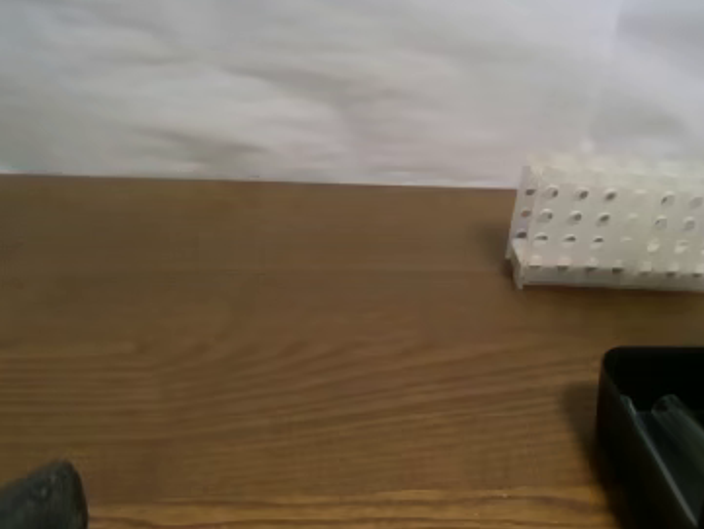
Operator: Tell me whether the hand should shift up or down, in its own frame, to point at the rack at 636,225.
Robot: The gripper should go down.
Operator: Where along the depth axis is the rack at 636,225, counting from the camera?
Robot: Maybe 47.6 cm.
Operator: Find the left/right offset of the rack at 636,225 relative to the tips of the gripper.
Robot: From here, 17.6 cm to the right.
